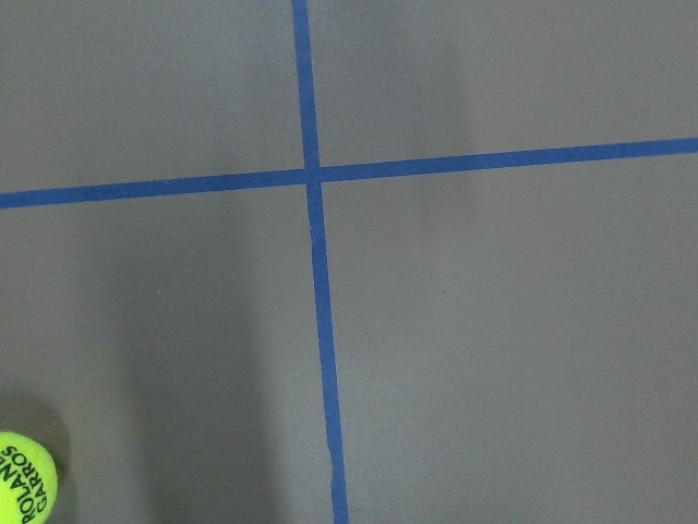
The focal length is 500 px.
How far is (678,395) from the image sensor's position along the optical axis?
1.130ft

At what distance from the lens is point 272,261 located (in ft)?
1.093

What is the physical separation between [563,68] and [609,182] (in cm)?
8.2

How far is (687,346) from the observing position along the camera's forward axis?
34.4cm

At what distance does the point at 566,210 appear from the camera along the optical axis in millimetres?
338

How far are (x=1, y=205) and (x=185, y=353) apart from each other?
153mm

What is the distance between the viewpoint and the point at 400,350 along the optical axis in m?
0.338

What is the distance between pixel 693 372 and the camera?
0.344 metres

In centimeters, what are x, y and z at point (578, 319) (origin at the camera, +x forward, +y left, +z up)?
(34.1, -15.5, -4.0)

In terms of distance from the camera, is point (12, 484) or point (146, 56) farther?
point (146, 56)

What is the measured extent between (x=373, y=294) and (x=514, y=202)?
11.2 centimetres

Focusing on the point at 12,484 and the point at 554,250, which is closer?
the point at 12,484

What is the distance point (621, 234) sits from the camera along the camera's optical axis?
1.115ft

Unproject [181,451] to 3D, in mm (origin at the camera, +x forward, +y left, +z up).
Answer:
(335, 112, -127)

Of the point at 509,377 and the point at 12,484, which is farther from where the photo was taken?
the point at 509,377

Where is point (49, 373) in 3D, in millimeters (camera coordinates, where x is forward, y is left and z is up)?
(331, 197, -75)

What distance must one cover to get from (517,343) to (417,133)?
15.6 cm

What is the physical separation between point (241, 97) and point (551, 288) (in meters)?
0.242

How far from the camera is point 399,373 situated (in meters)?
0.338

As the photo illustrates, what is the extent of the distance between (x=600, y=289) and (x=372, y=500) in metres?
0.210

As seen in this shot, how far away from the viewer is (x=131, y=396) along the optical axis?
1.093ft
